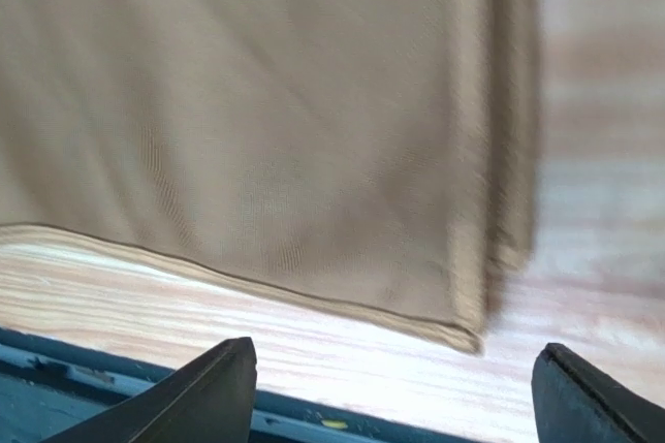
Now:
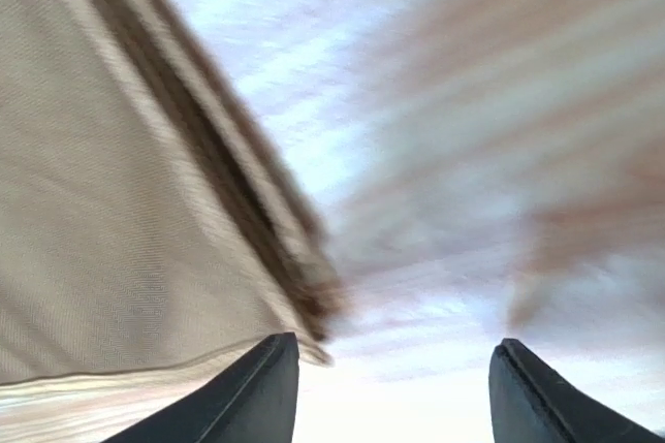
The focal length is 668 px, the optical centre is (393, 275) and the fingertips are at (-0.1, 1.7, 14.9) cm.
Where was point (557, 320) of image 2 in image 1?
out of view
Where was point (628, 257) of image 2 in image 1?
out of view
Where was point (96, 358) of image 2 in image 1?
[222, 258]
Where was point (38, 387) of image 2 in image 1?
[133, 254]
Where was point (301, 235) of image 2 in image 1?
[522, 231]
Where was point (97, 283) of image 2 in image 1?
[275, 199]
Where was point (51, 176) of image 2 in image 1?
[303, 97]
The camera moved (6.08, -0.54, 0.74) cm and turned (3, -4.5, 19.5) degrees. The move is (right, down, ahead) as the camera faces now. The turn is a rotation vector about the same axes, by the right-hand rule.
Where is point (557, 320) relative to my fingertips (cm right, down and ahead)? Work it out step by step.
In image 1: out of view, so can't triangulate
Depth: about 14.7 cm
Right of the camera = (x - centre x) * depth / focal length = (557 - 393) * 14.7 / 668 = 3.6 cm
Down from the camera = (y - centre y) * depth / focal length = (320 - 275) * 14.7 / 668 = 1.0 cm
Offset = (right, down, depth) - fingertips = (3.6, 1.0, 14.7) - (-0.1, 1.7, 14.9) = (3.7, -0.7, -0.2) cm
Between the fingers? maybe
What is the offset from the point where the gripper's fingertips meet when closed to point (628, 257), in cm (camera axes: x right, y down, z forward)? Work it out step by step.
In image 1: out of view, so can't triangulate
Depth: about 13.0 cm
Right of the camera = (x - centre x) * depth / focal length = (628 - 393) * 13.0 / 668 = 4.6 cm
Down from the camera = (y - centre y) * depth / focal length = (257 - 275) * 13.0 / 668 = -0.4 cm
Offset = (right, down, depth) - fingertips = (4.6, -0.4, 13.0) - (-0.1, 1.7, 14.9) = (4.7, -2.1, -1.9) cm
Between the fingers? no
